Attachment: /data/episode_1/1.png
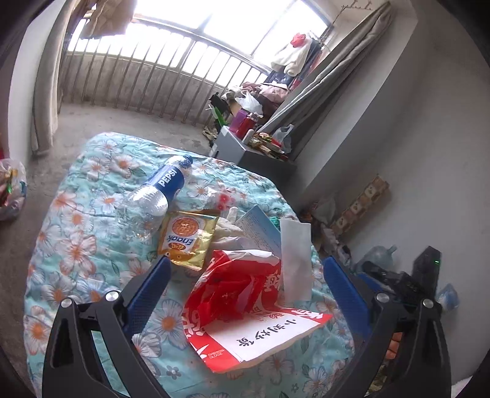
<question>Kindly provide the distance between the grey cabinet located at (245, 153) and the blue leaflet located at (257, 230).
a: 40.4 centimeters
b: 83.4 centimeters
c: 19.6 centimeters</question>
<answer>b</answer>
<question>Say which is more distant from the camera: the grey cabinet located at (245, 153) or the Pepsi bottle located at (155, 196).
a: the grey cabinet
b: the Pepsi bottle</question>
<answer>a</answer>
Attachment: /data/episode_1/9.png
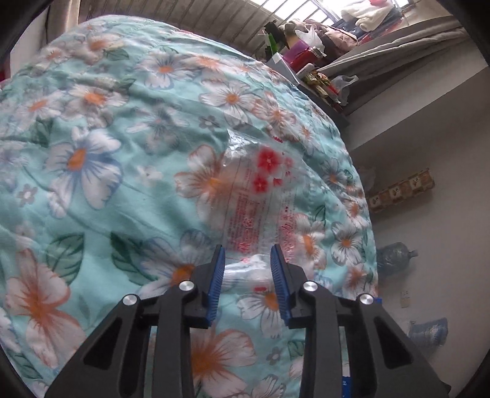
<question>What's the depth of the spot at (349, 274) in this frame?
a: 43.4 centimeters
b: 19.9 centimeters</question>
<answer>b</answer>
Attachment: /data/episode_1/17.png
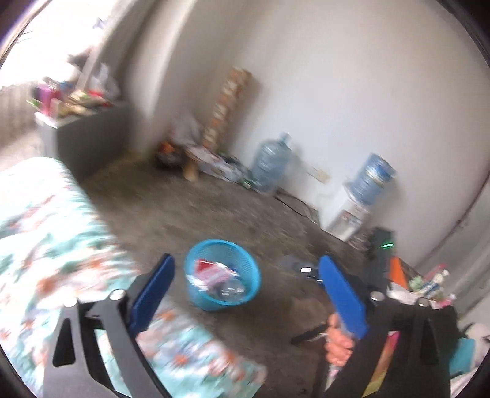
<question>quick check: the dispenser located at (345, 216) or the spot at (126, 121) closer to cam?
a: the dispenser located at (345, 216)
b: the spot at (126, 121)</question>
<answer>b</answer>
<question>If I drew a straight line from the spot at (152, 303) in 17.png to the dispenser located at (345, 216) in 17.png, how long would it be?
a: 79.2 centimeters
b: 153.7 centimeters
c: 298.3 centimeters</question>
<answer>b</answer>
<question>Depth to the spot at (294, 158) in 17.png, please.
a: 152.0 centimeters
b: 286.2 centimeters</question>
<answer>a</answer>
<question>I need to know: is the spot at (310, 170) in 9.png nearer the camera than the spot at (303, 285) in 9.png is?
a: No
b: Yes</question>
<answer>a</answer>
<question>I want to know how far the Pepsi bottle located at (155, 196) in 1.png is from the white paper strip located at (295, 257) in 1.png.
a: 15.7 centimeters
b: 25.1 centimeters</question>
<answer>b</answer>
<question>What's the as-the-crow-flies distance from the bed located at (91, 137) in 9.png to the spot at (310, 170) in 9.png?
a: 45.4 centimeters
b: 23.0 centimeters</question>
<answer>b</answer>
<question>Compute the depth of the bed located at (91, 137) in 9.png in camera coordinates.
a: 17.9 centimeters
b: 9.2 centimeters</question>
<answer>b</answer>
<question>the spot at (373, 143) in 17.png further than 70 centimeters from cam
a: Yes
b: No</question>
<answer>a</answer>
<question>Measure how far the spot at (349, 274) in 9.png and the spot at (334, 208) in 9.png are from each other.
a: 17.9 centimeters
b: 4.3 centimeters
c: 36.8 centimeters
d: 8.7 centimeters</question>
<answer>d</answer>
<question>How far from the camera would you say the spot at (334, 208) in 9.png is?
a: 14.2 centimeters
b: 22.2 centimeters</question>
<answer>b</answer>
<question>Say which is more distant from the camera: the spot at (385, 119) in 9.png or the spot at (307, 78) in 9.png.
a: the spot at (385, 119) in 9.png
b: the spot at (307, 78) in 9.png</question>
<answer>a</answer>
